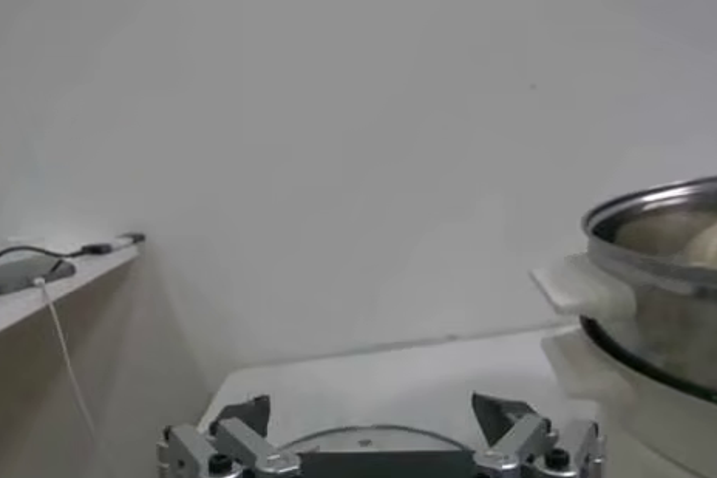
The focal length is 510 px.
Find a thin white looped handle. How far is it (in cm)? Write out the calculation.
Location: (583, 293)
Edges: (534, 279), (632, 291)
Apparent size = √((632 − 534)² + (291 − 279)²) = 99 px
Actual size ≈ 6.7 cm
Distance = focal length × actual size / apparent size = 510 × 6.7 / 99 = 34.5 cm
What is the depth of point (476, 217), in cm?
68.2
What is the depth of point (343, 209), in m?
0.69
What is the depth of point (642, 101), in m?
0.62
